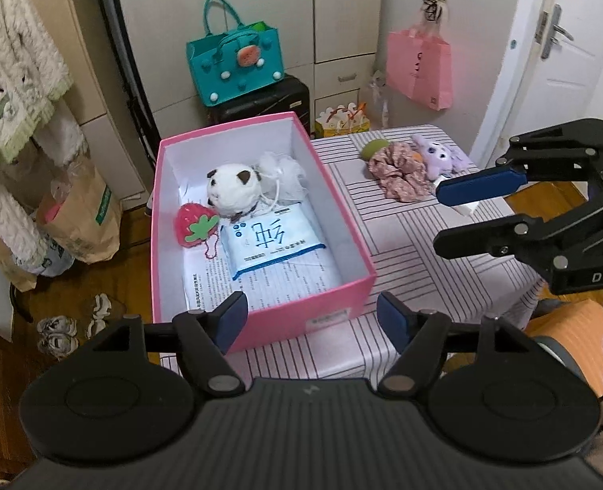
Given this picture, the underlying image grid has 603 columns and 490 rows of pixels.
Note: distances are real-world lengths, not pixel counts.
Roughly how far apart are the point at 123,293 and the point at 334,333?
108.7 centimetres

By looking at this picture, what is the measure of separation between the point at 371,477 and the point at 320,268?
1.138 ft

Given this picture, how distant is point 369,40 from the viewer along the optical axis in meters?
1.097

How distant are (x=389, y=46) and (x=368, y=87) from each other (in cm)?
30.1

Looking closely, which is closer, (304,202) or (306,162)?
(306,162)

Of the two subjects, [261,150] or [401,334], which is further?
[261,150]

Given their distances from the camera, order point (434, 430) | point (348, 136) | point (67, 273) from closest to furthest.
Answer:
1. point (434, 430)
2. point (348, 136)
3. point (67, 273)

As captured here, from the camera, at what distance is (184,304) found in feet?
1.113

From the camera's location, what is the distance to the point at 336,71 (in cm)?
117.3

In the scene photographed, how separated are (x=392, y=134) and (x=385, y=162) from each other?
0.492 ft

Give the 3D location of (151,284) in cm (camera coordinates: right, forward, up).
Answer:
(-13.9, 25.2, -3.9)

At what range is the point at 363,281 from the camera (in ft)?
0.832

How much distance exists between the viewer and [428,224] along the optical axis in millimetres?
423

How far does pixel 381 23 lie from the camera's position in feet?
3.394

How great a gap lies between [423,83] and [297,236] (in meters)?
0.914

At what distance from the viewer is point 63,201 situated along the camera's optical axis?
2.611 feet

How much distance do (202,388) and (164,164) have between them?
1.291 feet

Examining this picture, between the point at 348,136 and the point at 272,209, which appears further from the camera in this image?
the point at 348,136

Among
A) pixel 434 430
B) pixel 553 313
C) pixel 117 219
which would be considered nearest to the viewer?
pixel 434 430

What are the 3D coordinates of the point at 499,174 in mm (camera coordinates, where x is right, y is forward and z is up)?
(120, 148, 41)

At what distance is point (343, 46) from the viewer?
1.075 m

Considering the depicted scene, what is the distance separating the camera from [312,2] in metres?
0.858

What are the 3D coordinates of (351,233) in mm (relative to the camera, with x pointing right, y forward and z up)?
(50, 298, 12)
